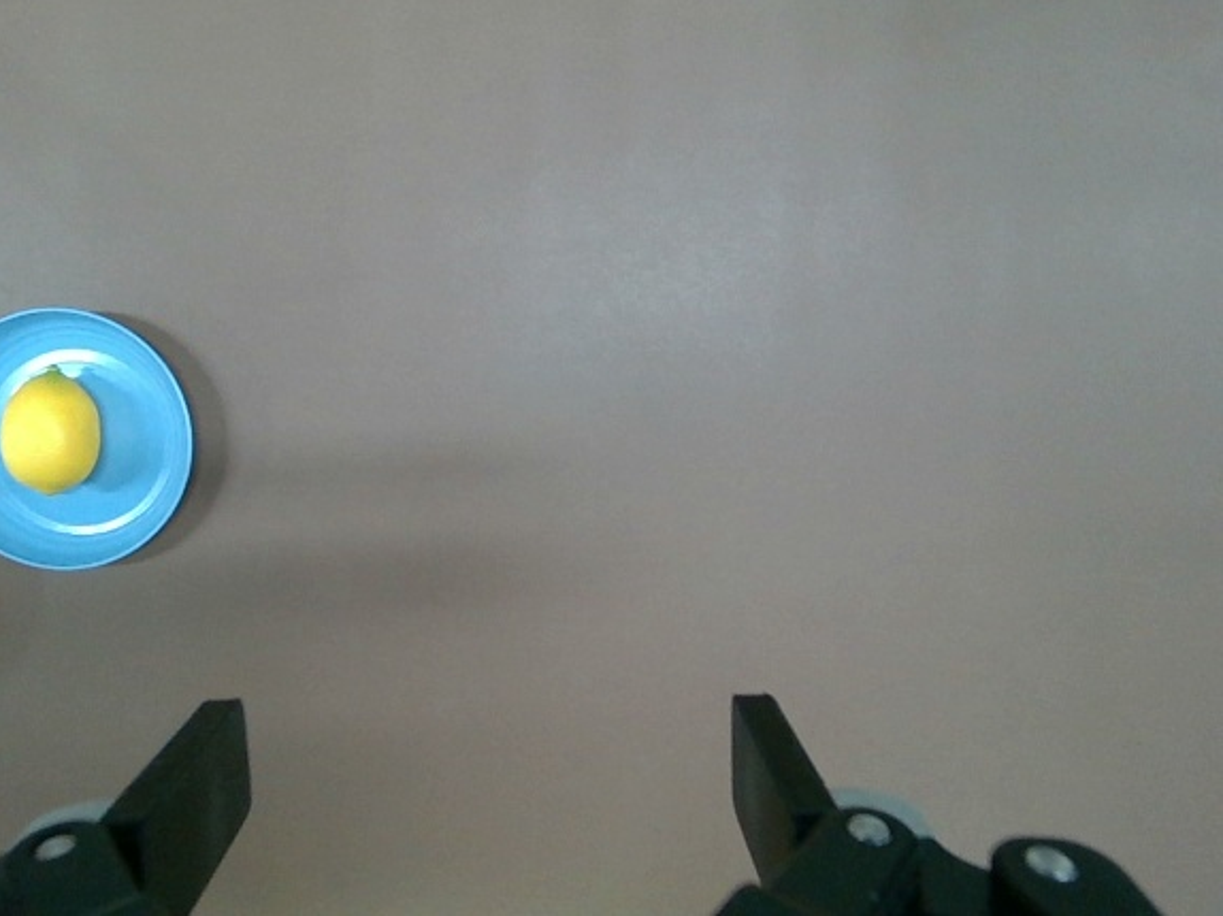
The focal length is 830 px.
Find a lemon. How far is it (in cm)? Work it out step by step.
Pixel: (50, 431)
Edges: (25, 384), (75, 485)
Span in pixels = sqrt((75 - 25)^2 + (485 - 384)^2) = 113 px
True span: about 8.0 cm
Distance = focal length * true span / span in pixels = 830 * 8.0 / 113 = 58.8 cm
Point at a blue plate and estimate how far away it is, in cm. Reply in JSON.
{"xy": [148, 503], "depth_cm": 63.5}
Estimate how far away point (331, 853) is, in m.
0.668
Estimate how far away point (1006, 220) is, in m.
0.628
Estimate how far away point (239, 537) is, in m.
0.649
